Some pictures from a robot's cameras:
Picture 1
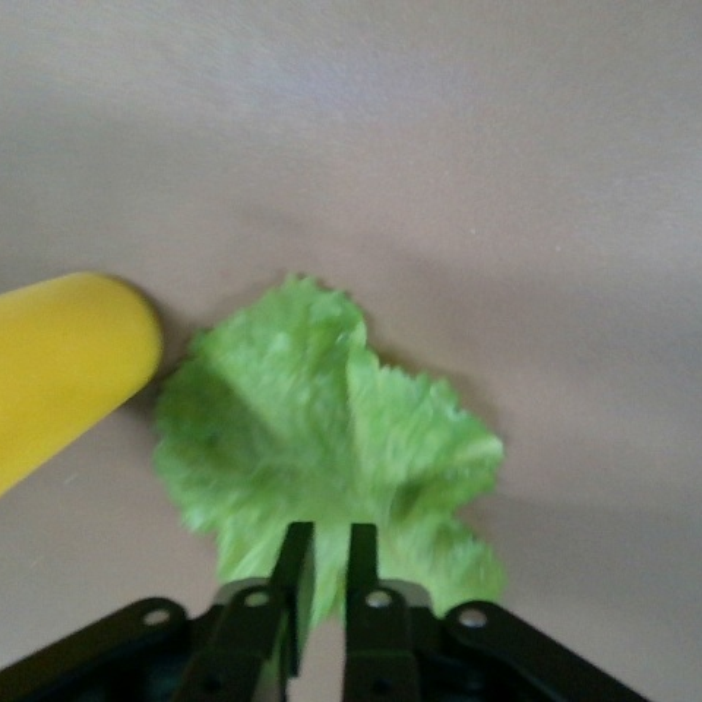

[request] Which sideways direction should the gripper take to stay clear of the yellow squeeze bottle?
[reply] right
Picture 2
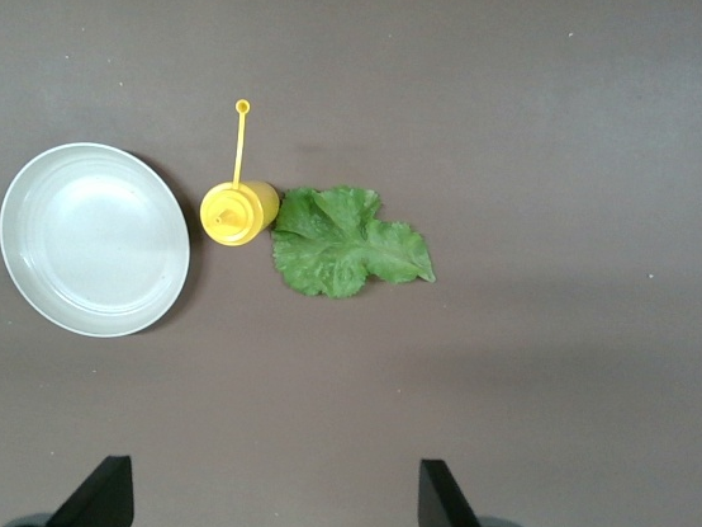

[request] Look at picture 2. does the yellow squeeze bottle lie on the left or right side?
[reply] left
